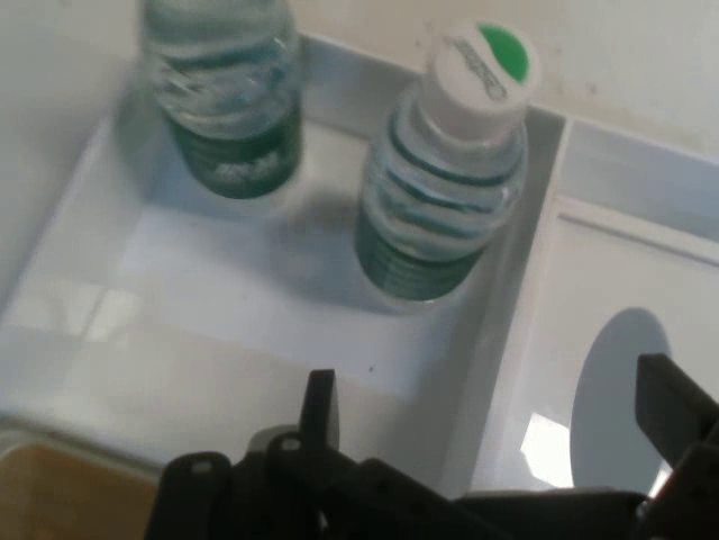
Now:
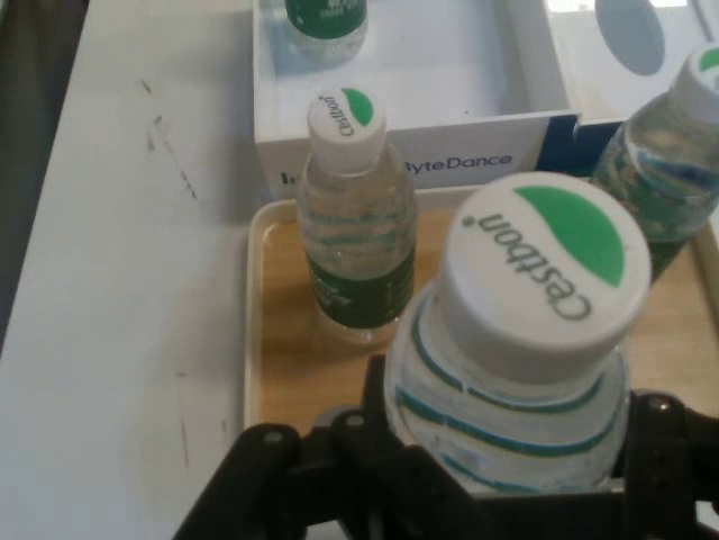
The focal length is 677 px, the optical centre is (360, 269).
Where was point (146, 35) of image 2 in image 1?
[12, 54]
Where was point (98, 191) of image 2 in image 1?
out of view
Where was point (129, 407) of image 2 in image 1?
out of view
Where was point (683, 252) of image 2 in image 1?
out of view
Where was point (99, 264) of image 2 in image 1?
out of view
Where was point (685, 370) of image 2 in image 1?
out of view
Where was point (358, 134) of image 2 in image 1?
out of view
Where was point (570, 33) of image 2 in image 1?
[530, 378]
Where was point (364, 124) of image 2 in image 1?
out of view
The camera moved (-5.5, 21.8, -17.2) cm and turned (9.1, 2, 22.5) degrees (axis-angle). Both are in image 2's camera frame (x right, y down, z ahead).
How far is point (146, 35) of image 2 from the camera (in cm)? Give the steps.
In image 1: (12, 54)
Lens distortion: small
With the camera's turn undone = (12, 54) rotated by (-9.1, -2, -22.5) degrees = (-46, 313)
Parallax in y = 313 − 35 = 278 px
Pixels from centre = 313 − 269 = 44 px
Depth = (focal length × move down − pixels from centre × move ahead) / parallax = (677 × 21.8 − 44 × (-17.2)) / 278 = (14758.6 − (-756.8)) / 278 = 15515.4 / 278 = 55.8 cm
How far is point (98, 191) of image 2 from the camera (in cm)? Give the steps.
In image 1: out of view, so can't triangulate
Depth ≈ 49.3 cm
